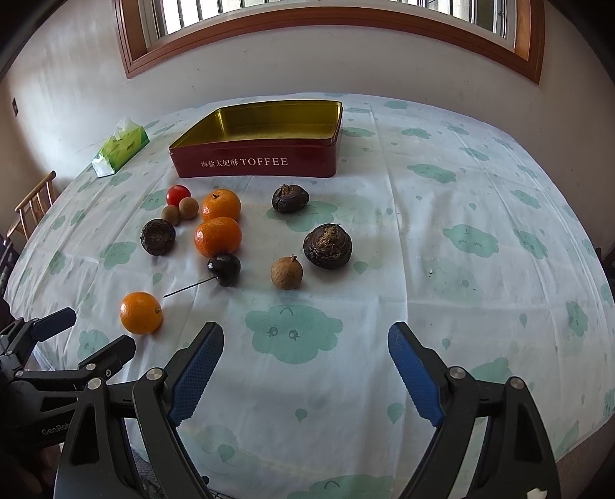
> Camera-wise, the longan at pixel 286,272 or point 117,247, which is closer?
the longan at pixel 286,272
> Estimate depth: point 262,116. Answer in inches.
14.5 inches
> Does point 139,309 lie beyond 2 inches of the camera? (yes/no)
yes
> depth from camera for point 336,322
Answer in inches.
6.6 inches
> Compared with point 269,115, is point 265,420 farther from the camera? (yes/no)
no
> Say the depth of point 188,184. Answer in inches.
11.5 inches
